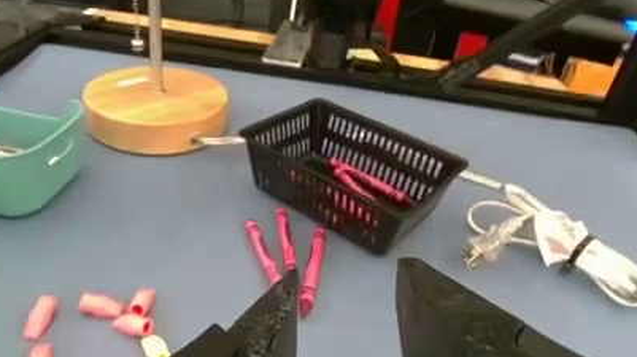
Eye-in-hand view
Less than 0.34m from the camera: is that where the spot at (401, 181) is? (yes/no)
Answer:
no
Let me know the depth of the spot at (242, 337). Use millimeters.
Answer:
That's 69mm.
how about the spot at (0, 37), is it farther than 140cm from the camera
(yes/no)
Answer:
yes
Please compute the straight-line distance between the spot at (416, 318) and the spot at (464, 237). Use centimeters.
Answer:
The distance is about 35.2cm.
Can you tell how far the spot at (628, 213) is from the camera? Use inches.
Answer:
Approximately 19.3in.
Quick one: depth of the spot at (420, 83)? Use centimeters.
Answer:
Its depth is about 65.1cm.
